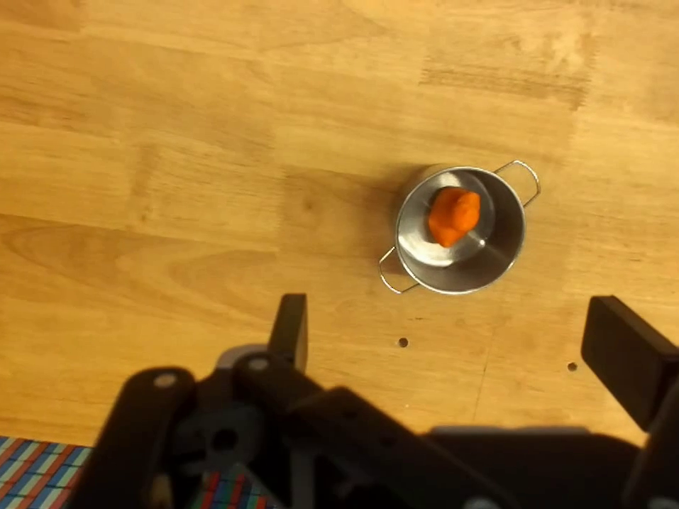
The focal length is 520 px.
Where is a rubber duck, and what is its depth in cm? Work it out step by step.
Position in the image: (453, 216)
Opposite edges: (445, 248), (460, 188)
Span in the image = √((460 - 445)² + (248 - 188)²) = 62 px
Real span ≈ 4.9 cm
Distance from the camera = focal length · real span / span in the image = 520 · 4.9 / 62 = 41.1 cm
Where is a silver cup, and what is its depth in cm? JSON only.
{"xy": [477, 276], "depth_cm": 42.8}
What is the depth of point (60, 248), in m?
0.457
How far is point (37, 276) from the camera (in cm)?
46.4
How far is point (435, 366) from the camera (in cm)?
48.0
